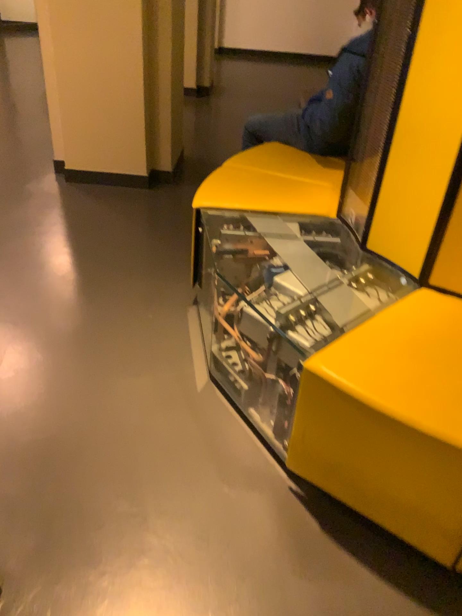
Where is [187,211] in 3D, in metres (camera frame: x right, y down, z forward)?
(-0.26, -0.56, 3.22)

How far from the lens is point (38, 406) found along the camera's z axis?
179 cm

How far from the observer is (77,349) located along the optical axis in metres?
2.07

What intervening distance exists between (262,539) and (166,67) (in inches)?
106

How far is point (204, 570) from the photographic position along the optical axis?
4.47 ft

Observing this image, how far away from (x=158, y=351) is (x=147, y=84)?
1818 mm

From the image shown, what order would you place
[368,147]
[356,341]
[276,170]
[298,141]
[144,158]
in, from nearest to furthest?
[356,341], [368,147], [276,170], [298,141], [144,158]

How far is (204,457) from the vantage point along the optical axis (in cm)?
167

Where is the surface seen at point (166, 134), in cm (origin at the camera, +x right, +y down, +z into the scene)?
(-41, -107, 331)

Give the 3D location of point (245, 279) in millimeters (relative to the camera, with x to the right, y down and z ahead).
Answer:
(55, -80, 1849)

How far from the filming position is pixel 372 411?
1226 mm

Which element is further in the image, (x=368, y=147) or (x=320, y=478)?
(x=368, y=147)

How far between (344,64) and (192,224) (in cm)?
100

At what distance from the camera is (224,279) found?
1917 millimetres

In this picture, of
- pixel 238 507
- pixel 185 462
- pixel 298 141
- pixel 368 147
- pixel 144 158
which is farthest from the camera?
pixel 144 158

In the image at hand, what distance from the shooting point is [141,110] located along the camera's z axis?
3164 millimetres

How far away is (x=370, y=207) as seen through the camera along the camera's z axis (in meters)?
1.81

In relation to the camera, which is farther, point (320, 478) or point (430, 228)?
point (430, 228)

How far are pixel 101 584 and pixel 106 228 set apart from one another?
2031 mm

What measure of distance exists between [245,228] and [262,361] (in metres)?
0.62

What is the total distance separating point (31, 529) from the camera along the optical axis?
1419 millimetres

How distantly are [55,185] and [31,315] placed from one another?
58.8 inches

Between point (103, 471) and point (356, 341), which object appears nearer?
point (356, 341)
